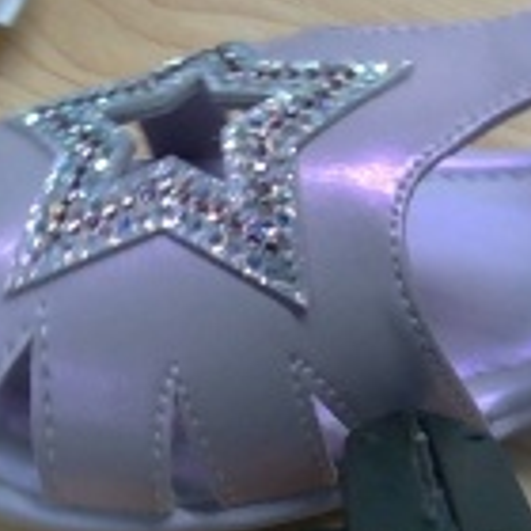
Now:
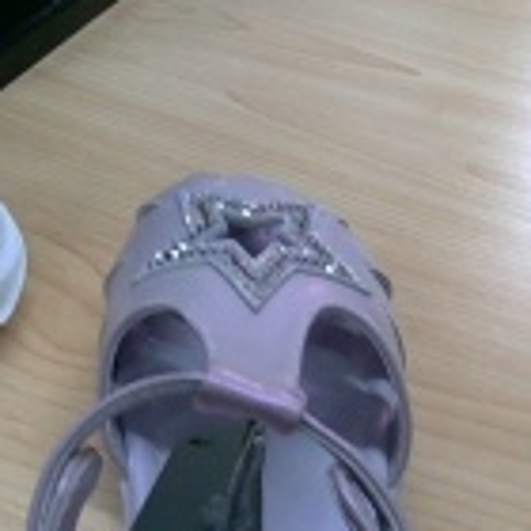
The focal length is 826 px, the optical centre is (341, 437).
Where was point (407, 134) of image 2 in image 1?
out of view
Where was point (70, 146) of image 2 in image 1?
out of view
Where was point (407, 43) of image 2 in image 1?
out of view
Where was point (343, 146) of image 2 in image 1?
out of view
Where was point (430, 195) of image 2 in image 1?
out of view
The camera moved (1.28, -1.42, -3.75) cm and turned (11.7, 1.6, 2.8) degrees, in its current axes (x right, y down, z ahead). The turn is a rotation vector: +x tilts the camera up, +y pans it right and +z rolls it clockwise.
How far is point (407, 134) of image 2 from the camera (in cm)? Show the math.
In image 1: out of view, so can't triangulate
Depth ≈ 29.1 cm
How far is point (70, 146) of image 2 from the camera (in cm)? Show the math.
In image 1: out of view, so can't triangulate
Depth ≈ 27.1 cm
